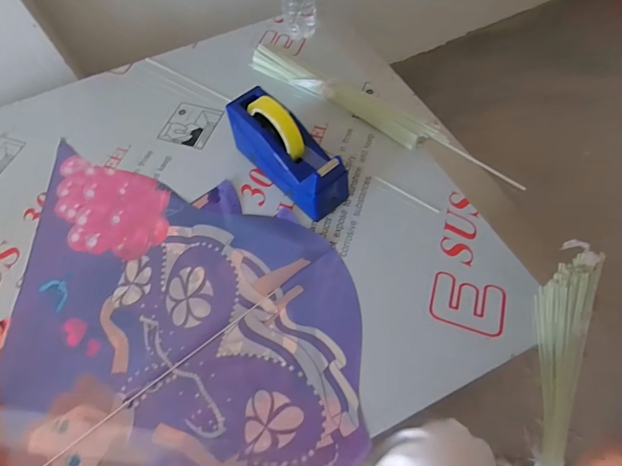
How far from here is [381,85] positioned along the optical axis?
27.64 inches

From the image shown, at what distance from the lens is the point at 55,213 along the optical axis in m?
0.588

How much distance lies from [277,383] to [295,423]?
4.9 cm

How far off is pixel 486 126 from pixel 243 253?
93.1 centimetres

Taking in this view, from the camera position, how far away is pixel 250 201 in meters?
0.579

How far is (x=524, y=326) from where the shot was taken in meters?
0.466

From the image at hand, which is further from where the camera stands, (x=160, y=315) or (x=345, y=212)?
(x=345, y=212)

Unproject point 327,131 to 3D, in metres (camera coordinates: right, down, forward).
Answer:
(0.029, -0.179, 0.650)

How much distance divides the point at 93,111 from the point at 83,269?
0.322 m

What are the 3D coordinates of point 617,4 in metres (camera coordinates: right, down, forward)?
(1.445, -1.076, 1.739)

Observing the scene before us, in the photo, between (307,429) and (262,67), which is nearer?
(307,429)

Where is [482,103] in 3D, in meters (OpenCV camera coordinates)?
(0.549, -0.417, 1.185)

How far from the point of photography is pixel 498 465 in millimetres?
814

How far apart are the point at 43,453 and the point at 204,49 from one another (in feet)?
2.408

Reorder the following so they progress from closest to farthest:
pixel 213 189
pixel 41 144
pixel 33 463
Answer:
pixel 33 463 → pixel 213 189 → pixel 41 144

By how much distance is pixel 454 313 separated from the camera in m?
0.481

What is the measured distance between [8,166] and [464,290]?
2.542 feet

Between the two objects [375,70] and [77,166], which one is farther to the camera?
[375,70]

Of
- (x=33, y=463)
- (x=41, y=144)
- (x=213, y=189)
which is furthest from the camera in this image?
(x=41, y=144)

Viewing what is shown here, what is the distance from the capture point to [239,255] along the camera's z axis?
0.532 meters

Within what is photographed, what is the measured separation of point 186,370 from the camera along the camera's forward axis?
46.1 centimetres

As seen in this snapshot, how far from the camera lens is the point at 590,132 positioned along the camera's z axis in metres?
0.960

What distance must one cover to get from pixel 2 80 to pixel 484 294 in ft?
3.276
